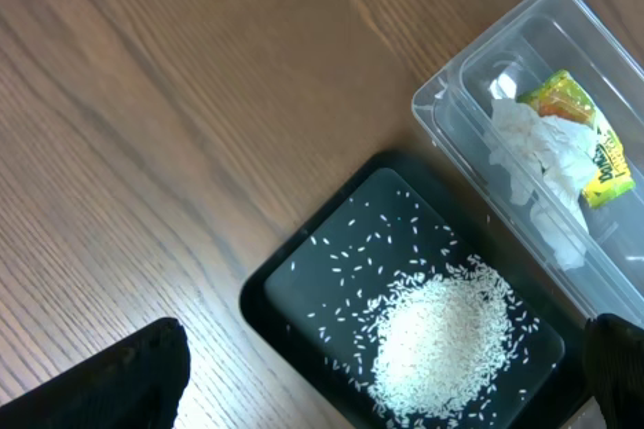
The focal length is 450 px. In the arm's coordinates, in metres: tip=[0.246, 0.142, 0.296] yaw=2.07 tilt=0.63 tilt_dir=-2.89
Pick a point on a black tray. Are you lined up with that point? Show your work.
Black tray: pixel (292, 283)
Spot straight below the gripper: (318, 271)
Offset right in the picture ≈ -0.022 m
Offset up in the picture ≈ -0.011 m
Picture right, in the arm's axes = (cos(yaw), sin(yaw)) = (cos(2.07), sin(2.07)) = (-0.479, 0.878)
Picture up, in the arm's axes = (-sin(yaw), cos(yaw)) = (-0.878, -0.479)
Move = offset right * picture right + offset up * picture up = -0.022 * (-0.479, 0.878) + (-0.011) * (-0.878, -0.479) = (0.020, -0.014) m
Goal = tip + move = (0.246, 0.142) + (0.020, -0.014) = (0.266, 0.128) m
Distance to move = sqrt(0.020^2 + (-0.014)^2) = 0.024 m
Lined up (within 0.02 m)? 0.024 >= 0.02, so no
